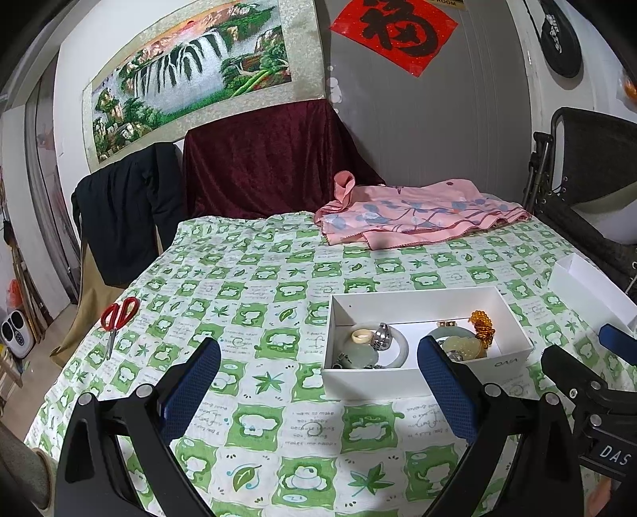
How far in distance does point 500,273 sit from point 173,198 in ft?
2.949

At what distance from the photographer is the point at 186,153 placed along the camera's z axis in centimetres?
55.1

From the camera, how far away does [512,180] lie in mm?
661

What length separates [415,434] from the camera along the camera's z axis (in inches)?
5.88

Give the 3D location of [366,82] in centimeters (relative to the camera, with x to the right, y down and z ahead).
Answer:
(14.7, -58.8, 59.0)

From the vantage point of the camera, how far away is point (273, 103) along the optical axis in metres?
0.616

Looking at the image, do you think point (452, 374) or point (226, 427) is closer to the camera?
point (452, 374)

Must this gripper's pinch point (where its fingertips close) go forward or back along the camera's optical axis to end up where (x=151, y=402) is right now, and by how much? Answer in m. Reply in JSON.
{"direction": "back", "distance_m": 0.074}

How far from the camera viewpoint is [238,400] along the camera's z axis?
193 millimetres

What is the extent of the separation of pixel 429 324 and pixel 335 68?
770mm

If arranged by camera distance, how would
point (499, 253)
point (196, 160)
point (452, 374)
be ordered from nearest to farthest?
point (452, 374), point (499, 253), point (196, 160)

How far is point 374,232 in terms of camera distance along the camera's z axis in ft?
1.348

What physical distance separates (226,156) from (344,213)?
343 millimetres

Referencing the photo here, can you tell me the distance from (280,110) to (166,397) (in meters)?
0.606

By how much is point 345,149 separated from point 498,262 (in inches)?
19.88

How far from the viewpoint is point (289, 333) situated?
264 mm

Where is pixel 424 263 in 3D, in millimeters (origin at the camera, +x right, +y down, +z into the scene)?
(162, -12, 355)

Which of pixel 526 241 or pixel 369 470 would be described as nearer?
pixel 369 470

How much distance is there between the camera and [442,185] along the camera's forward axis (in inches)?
26.85

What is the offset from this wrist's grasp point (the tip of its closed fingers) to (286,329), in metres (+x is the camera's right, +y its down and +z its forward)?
(-0.038, 0.031, 0.139)

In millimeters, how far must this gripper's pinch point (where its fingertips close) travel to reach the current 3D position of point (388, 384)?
85

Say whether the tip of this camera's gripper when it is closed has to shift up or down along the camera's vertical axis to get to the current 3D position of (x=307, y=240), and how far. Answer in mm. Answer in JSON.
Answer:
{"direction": "up", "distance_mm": 94}

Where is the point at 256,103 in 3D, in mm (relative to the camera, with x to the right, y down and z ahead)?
(-198, -522, 616)

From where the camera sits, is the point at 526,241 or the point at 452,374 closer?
the point at 452,374

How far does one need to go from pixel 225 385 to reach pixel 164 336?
0.134 metres

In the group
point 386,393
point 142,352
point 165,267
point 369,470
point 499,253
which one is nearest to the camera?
point 369,470

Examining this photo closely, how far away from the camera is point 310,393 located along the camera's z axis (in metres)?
0.197
